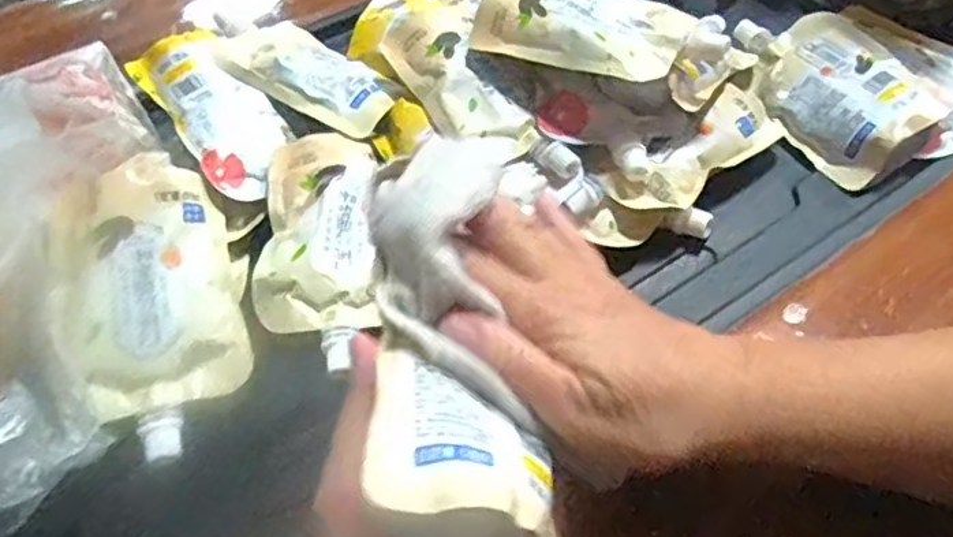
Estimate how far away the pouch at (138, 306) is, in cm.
40.5
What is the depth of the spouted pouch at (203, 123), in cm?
47.3
